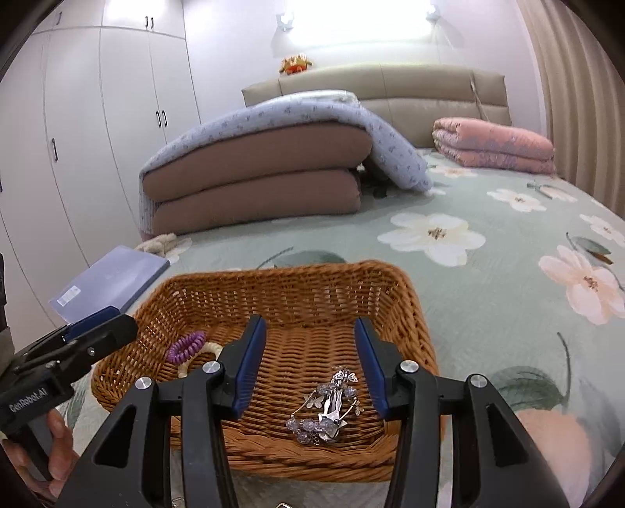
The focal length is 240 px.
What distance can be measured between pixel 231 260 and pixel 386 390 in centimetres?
40.5

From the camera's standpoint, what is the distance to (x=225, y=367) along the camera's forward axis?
0.08m

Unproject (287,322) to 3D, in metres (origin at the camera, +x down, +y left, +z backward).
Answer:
(0.067, 0.027, -0.254)

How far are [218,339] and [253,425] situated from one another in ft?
0.37

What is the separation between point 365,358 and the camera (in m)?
0.09

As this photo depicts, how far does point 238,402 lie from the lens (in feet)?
0.21

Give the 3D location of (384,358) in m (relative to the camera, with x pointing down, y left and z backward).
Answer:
(0.038, -0.029, -0.085)

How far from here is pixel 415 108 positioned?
3.906 ft

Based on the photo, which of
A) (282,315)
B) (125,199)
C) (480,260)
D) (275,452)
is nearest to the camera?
(275,452)

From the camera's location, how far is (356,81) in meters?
1.19

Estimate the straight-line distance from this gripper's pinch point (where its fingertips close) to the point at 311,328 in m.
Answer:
0.12

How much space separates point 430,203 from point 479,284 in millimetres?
315

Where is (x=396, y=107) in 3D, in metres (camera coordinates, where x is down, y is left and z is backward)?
(-0.962, -0.535, -1.225)

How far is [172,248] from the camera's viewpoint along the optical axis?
546 mm

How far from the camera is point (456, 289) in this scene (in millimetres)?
261

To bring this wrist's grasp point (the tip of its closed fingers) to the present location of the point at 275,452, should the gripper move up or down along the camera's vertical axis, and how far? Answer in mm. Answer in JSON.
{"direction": "down", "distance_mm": 67}

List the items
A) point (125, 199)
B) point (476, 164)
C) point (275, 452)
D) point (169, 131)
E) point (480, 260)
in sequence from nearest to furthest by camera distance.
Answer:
point (275, 452) < point (480, 260) < point (476, 164) < point (125, 199) < point (169, 131)

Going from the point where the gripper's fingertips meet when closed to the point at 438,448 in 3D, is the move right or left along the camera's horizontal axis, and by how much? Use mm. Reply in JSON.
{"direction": "right", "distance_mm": 32}

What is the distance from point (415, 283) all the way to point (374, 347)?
22.3 cm

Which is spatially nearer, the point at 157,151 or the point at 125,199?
the point at 125,199

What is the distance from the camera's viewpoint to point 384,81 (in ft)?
3.79

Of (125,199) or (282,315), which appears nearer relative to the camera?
(282,315)

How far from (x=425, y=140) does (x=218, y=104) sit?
161.4 centimetres

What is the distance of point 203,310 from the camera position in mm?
274

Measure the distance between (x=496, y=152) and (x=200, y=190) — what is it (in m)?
1.19

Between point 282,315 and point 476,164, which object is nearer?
point 282,315

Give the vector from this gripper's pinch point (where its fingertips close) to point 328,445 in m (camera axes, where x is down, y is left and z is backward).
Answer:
(0.099, -0.011, -0.008)
